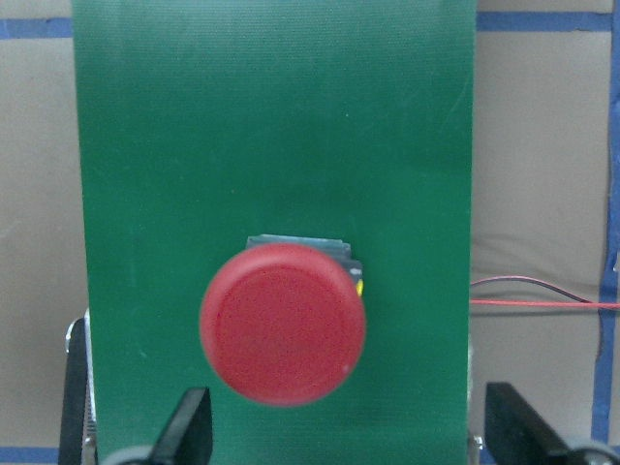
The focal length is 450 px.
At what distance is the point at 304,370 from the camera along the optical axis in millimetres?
135

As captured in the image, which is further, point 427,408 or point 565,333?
point 565,333

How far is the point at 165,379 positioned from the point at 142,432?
0.080ft

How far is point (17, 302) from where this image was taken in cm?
25.4

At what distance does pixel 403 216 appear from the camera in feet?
0.558

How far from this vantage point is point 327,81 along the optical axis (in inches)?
6.55

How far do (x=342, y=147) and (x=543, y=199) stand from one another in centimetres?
13.4

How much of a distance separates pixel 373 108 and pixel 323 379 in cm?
9.7

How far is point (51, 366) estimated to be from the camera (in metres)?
0.257

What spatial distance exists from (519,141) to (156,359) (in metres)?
0.207

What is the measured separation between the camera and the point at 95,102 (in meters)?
0.168

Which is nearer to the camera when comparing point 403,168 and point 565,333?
point 403,168

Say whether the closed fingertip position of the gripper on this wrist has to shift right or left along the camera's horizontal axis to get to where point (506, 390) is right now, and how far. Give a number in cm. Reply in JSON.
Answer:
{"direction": "right", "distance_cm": 4.7}

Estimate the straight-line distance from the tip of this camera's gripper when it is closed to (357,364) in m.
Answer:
0.019

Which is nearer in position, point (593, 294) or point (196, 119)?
point (196, 119)

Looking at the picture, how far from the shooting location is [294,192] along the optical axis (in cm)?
17.1

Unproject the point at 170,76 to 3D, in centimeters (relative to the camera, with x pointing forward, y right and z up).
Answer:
(16.7, -5.3, 5.8)

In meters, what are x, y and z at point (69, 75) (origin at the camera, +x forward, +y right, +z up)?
(0.241, -0.130, 0.085)

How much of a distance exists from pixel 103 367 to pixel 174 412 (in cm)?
6.5

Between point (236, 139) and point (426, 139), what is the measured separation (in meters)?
0.071

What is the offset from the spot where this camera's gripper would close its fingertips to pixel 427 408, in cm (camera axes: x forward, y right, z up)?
(1.8, 3.4, -1.2)

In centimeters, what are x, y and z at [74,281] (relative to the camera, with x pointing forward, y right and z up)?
(25.2, -13.3, -2.7)

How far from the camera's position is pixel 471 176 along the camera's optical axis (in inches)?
6.57

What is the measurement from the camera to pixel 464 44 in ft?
0.534

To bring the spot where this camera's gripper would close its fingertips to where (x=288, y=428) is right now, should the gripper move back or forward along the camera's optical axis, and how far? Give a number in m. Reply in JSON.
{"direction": "forward", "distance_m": 0.021}
